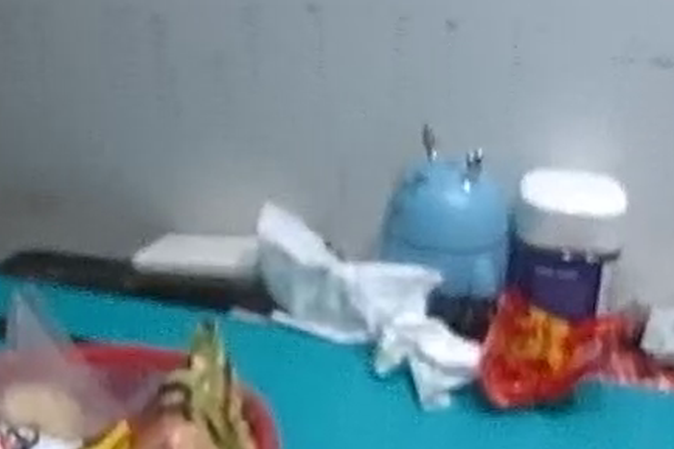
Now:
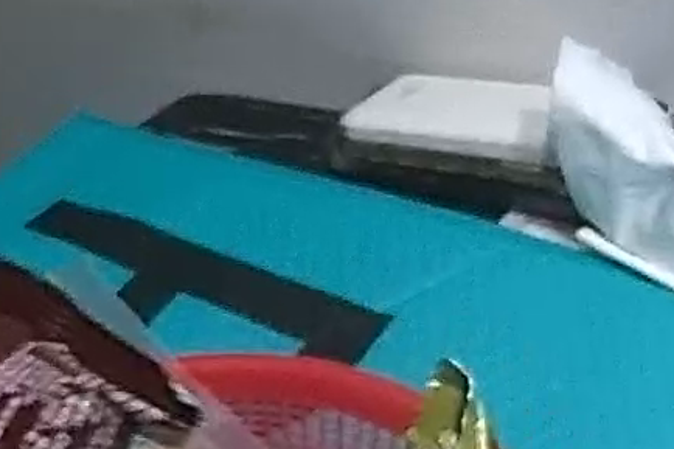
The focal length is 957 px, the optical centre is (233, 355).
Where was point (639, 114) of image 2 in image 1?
[306, 240]
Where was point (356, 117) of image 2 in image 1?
[139, 257]
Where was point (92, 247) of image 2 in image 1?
out of view
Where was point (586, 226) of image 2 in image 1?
[277, 309]
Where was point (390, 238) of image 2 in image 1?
[162, 322]
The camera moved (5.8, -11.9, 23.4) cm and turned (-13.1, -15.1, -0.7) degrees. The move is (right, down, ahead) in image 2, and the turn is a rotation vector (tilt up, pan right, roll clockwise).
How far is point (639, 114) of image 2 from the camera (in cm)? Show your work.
In image 1: (306, 240)
Lens distortion: too large to triangulate
Depth: about 31.3 cm
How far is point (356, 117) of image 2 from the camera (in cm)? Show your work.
In image 1: (139, 257)
Lens distortion: too large to triangulate
Depth: about 41.6 cm
